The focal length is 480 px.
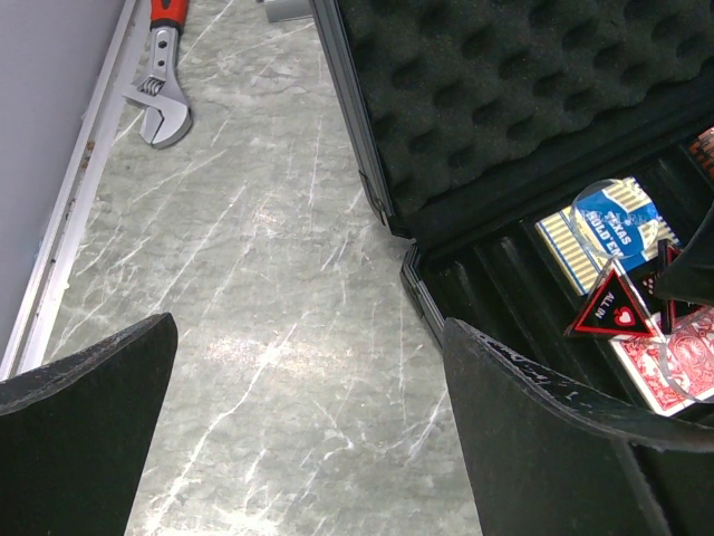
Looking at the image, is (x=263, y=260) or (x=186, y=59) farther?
(x=186, y=59)

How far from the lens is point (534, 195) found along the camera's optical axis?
14.71 inches

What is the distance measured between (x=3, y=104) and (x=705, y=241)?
52.4 cm

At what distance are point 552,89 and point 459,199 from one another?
10.0 cm

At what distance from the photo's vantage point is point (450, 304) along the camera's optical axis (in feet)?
1.240

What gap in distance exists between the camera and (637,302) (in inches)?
14.38

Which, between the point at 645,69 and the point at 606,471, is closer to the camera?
the point at 606,471

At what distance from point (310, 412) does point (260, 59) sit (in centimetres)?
32.7

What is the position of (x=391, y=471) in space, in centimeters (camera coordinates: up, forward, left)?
(-15.4, 36.3, -2.5)

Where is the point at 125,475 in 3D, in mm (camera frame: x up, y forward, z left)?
(-49, 110, 55)

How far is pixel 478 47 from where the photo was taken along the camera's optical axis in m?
0.307

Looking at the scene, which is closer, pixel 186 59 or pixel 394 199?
pixel 394 199

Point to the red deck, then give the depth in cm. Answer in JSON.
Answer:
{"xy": [692, 357], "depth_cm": 36.0}

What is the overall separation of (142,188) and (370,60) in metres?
0.246

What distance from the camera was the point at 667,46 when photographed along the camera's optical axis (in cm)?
37.1

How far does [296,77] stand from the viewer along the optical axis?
45.0 cm

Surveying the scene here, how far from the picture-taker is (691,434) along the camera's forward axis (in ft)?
0.218

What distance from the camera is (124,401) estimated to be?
109 millimetres
